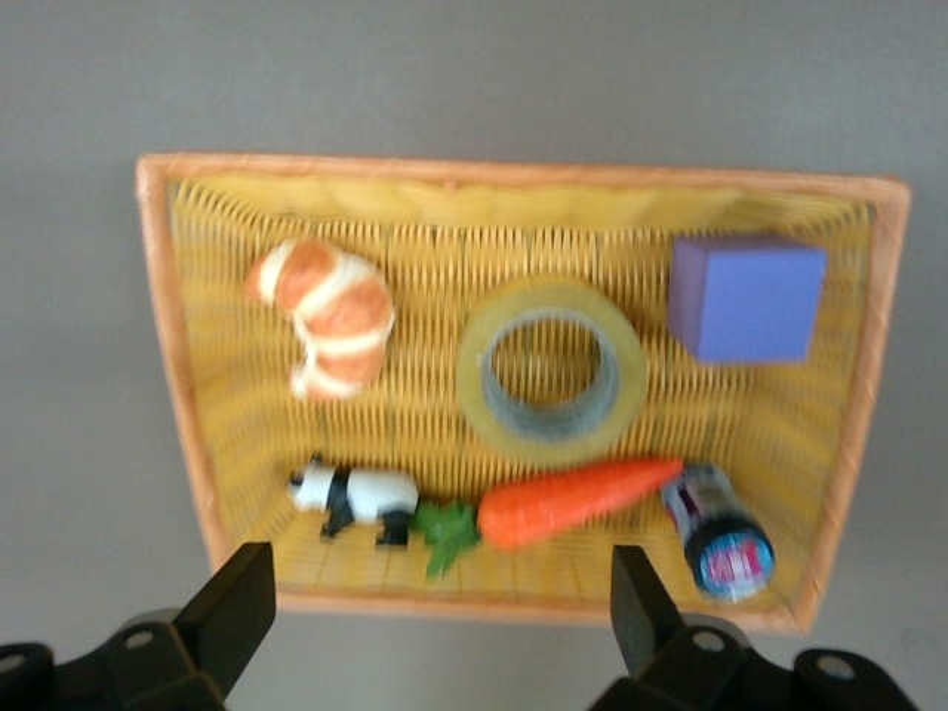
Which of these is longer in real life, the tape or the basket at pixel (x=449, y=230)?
the basket

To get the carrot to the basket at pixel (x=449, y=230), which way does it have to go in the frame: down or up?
up

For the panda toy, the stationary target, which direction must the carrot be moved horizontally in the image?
left

